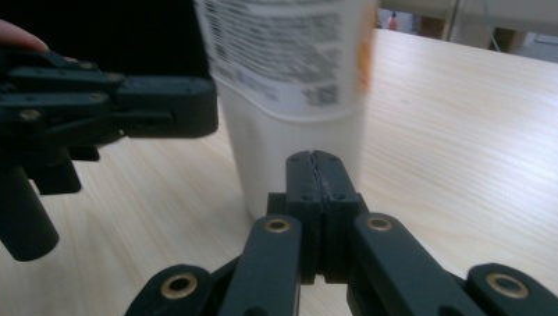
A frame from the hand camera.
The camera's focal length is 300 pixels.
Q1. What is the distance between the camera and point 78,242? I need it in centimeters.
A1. 22.7 cm

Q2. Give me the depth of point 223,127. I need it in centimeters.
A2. 32.4 cm

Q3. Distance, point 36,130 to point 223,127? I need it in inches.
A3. 8.6 in

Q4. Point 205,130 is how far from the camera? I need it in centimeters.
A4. 13.7 cm

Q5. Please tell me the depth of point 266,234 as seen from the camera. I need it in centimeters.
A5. 6.5 cm

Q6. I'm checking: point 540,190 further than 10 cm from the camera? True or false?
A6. true

